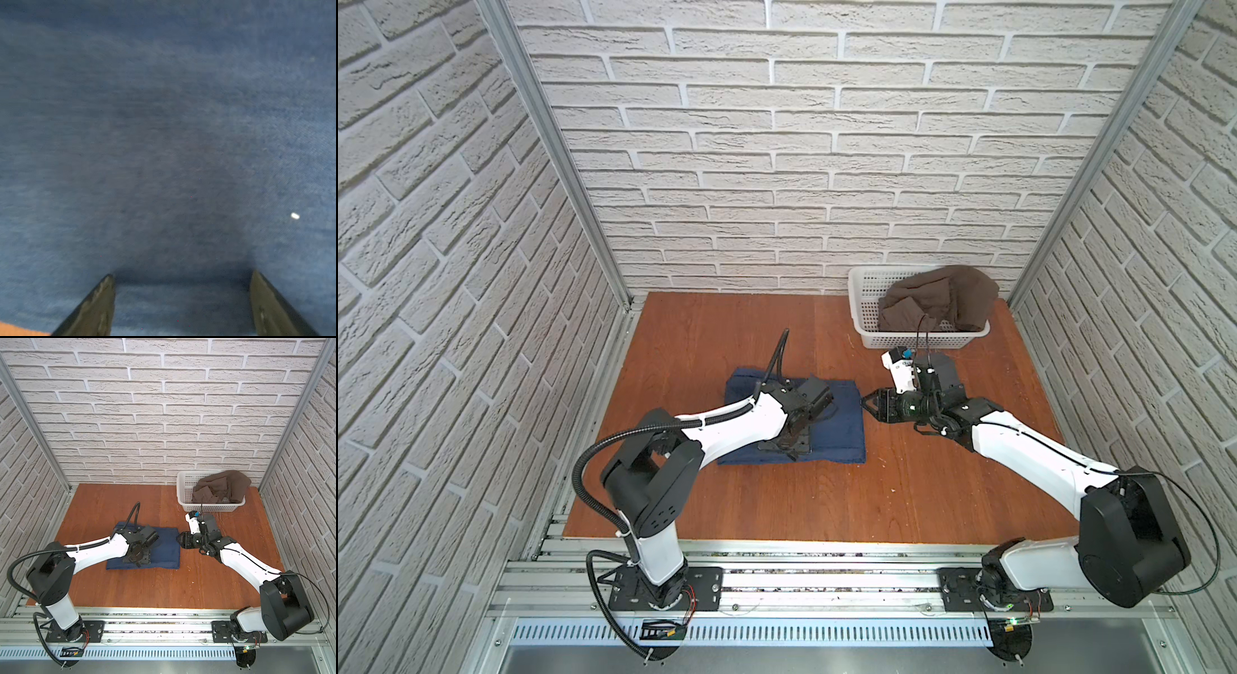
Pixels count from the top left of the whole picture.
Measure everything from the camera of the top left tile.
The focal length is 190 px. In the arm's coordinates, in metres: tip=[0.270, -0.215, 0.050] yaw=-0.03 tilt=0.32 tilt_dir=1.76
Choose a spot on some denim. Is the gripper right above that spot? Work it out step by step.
Denim: pixel (181, 145)
Going straight down, the gripper lands at: (182, 273)
Gap right in the picture ~ 0.000 m
Gap up in the picture ~ 0.064 m
Picture right, in the arm's axes = (cos(yaw), sin(yaw)) = (cos(-0.03), sin(-0.03)) = (1.000, -0.030)
Picture up, in the arm's axes = (-sin(yaw), cos(yaw)) = (0.030, 1.000)
Move = gap right * picture right + gap up * picture up = 0.000 * (1.000, -0.030) + 0.064 * (0.030, 1.000) = (0.002, 0.064) m
New position = tip + move = (0.270, -0.215) + (0.002, 0.064) = (0.272, -0.151) m
Length of the move = sqrt(0.002**2 + 0.064**2) = 0.064 m
Lined up (within 0.02 m)? 0.064 >= 0.02, so no
